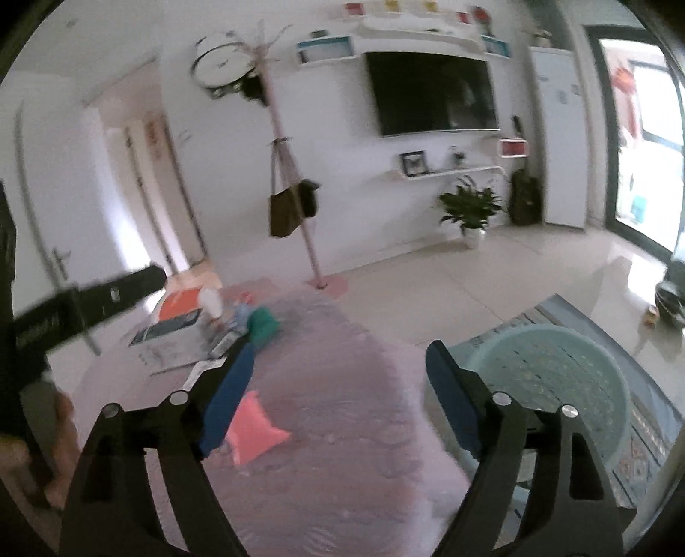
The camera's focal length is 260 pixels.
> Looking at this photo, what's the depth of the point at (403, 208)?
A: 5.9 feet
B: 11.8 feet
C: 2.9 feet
A
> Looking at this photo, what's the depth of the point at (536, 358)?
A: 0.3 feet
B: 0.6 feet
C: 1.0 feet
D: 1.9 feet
C
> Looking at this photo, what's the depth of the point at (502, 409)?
0.2 feet
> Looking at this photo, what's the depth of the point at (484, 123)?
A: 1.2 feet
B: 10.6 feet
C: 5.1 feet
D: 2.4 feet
C
